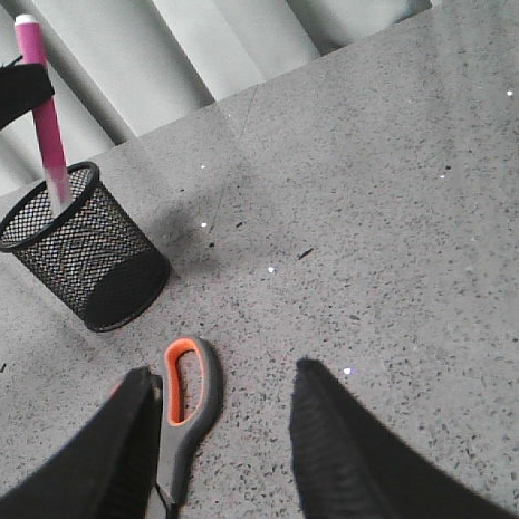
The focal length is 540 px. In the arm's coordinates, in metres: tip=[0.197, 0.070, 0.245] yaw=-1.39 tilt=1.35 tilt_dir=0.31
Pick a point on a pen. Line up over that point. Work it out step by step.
Pen: pixel (28, 34)
Where the gripper would land: below the picture
Gap right in the picture ≈ -0.100 m
Gap up in the picture ≈ 0.295 m
Picture right, in the arm's axes = (cos(yaw), sin(yaw)) = (cos(-1.39), sin(-1.39)) = (0.180, -0.984)
Picture up, in the arm's axes = (-sin(yaw), cos(yaw)) = (0.984, 0.180)
Move = gap right × picture right + gap up × picture up = -0.100 × (0.180, -0.984) + 0.295 × (0.984, 0.180) = (0.272, 0.151) m
New position = tip + move = (0.197, 0.070) + (0.272, 0.151) = (0.469, 0.221) m
Distance to move = √(0.272² + 0.151²) = 0.311 m
Lined up before moving (within 0.02 m)? 0.311 ≥ 0.02, so no
